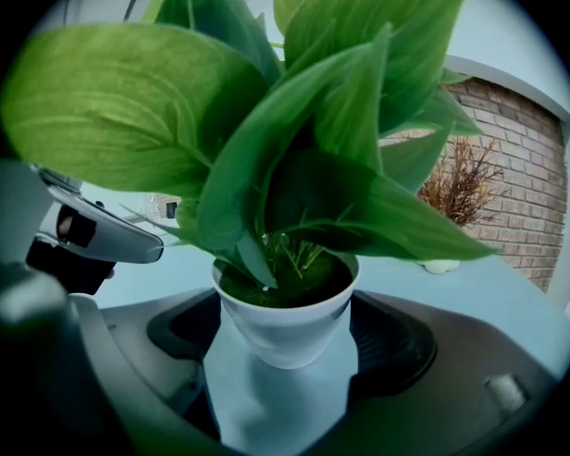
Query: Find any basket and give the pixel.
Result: not in this picture
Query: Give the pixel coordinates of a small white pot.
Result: (285, 327)
